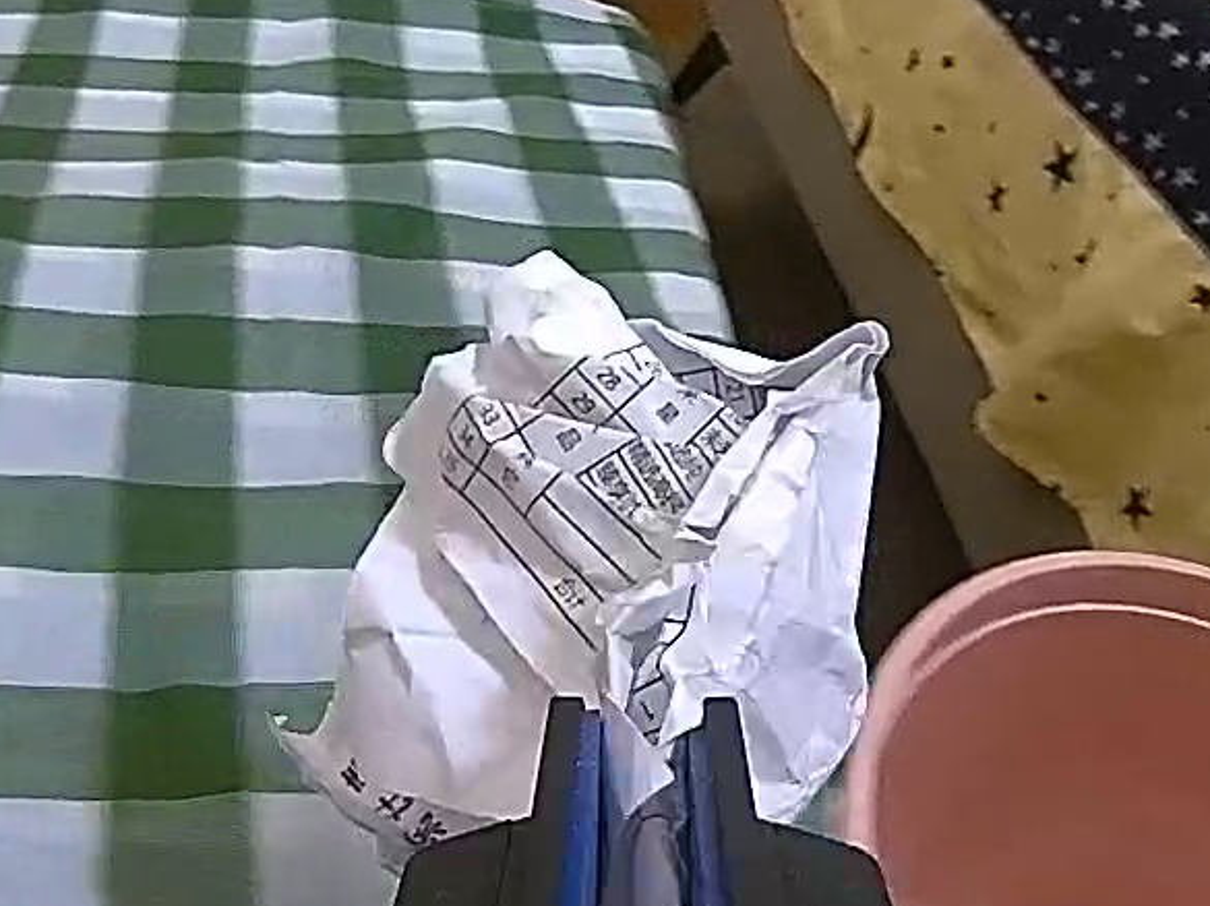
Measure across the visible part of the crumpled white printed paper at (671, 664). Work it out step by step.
True size ≈ 5.9 cm
Edge pixels: (361, 556), (855, 728)
Apparent size = √((855 - 361)² + (728 - 556)²) = 523 px
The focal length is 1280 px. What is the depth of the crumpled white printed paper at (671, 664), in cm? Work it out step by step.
Distance = focal length × true size / apparent size = 1280 × 5.9 / 523 = 14.4 cm
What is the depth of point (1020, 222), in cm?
63.7
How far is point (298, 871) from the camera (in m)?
0.21
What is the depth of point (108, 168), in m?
0.36
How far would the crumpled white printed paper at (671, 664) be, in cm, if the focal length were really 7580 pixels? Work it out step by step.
Distance = focal length × true size / apparent size = 7580 × 5.9 / 523 = 85.5 cm
